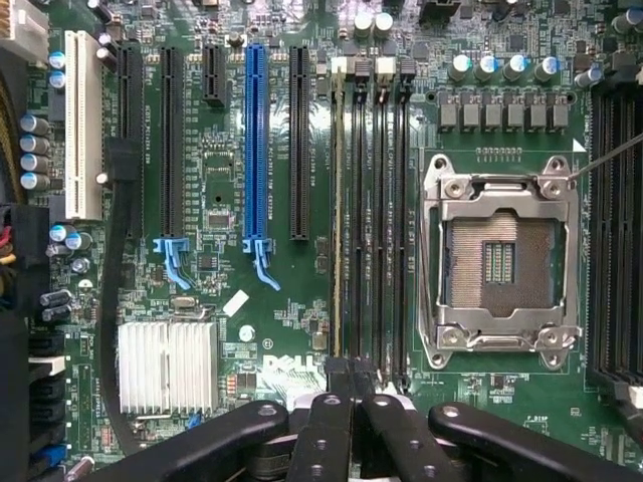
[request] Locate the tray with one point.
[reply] Not in frame.
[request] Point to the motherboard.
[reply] 221,162
